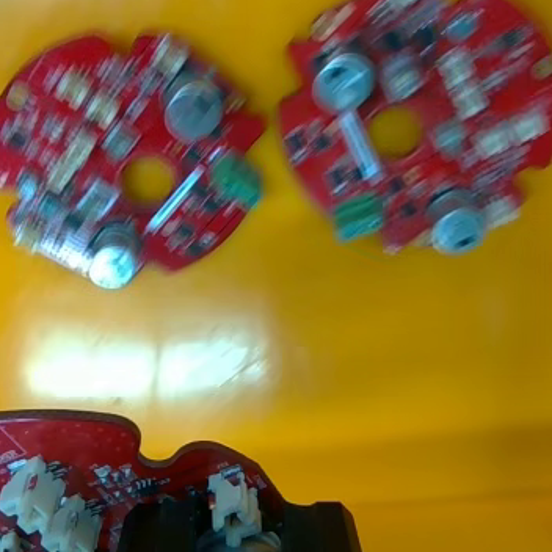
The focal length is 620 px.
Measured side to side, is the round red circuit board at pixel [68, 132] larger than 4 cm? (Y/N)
Y.
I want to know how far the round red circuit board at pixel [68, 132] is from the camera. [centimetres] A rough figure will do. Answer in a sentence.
The round red circuit board at pixel [68, 132] sits 20 cm from the camera.
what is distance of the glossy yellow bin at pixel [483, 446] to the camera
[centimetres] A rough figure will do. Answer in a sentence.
Looking through the camera, the glossy yellow bin at pixel [483, 446] is about 28 cm away.
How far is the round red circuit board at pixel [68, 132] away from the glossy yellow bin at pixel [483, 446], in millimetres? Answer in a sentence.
The real-world distance between the round red circuit board at pixel [68, 132] and the glossy yellow bin at pixel [483, 446] is approximately 226 mm.
